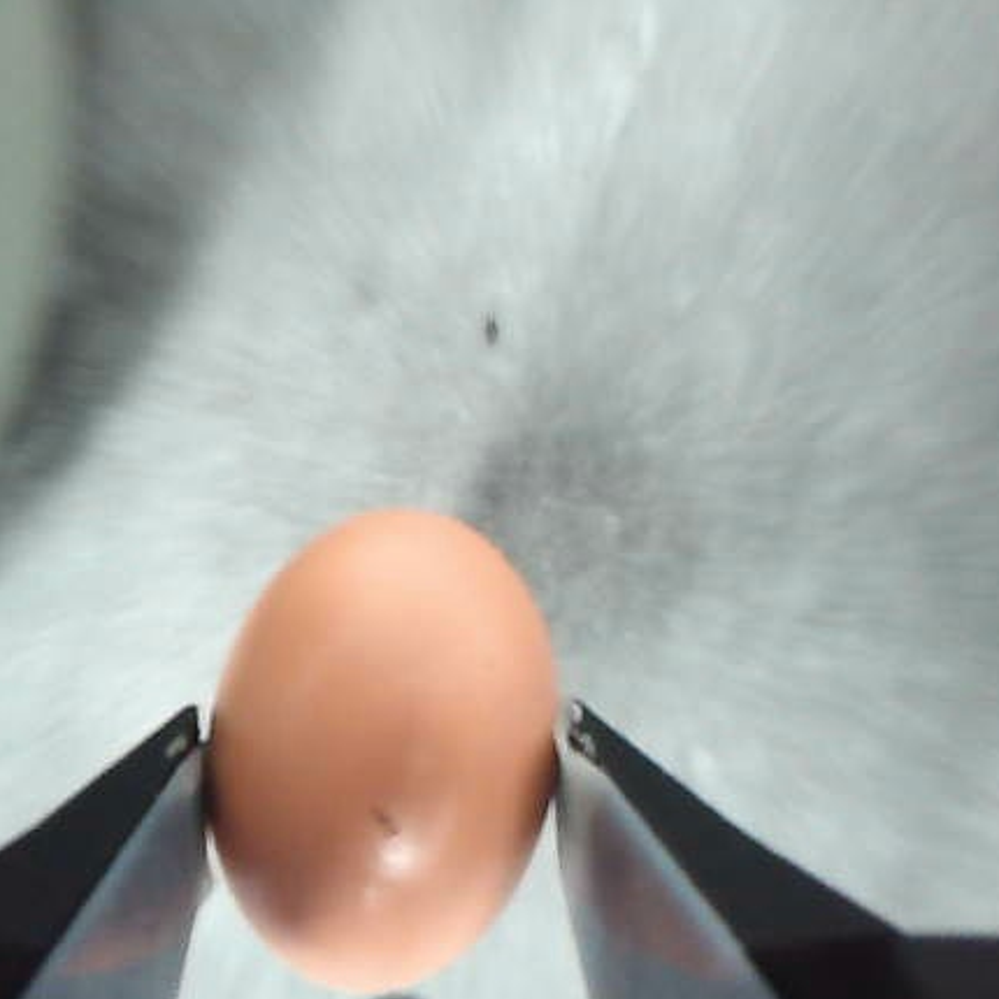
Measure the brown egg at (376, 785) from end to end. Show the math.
Real size ≈ 5.4 cm
Edge pixels: (341, 988), (424, 514)
Size in pixels = √((424 - 341)² + (988 - 514)²) = 481 px
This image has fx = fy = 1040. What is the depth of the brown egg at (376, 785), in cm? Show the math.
Depth = focal length × real size / size in pixels = 1040 × 5.4 / 481 = 11.7 cm
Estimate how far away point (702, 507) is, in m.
0.185
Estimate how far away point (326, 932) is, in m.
0.110
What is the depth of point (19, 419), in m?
0.208
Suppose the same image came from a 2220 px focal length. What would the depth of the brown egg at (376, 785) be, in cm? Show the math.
Depth = focal length × real size / size in pixels = 2220 × 5.4 / 481 = 24.9 cm
